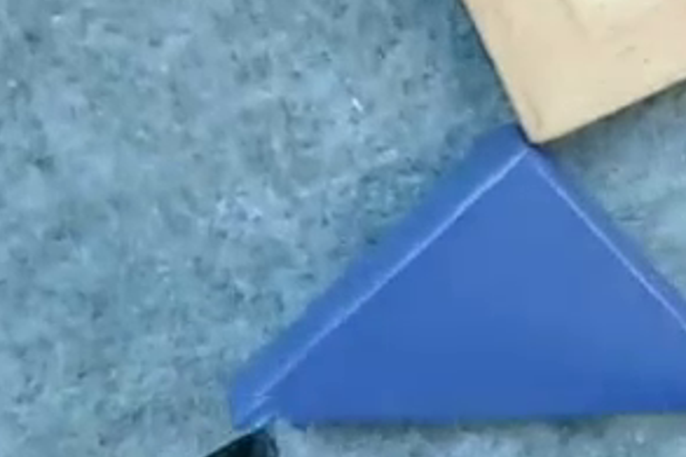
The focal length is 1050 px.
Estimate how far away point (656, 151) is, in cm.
11.8
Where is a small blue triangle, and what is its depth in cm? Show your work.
Location: (502, 305)
Endpoints: (484, 138), (498, 421)
Size in the image = √((498 − 484)² + (421 − 138)²) = 283 px
Physical size ≈ 3.3 cm
Depth = focal length × physical size / size in the image = 1050 × 3.3 / 283 = 12.2 cm
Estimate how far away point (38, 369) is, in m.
0.129
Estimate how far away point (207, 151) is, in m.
0.117
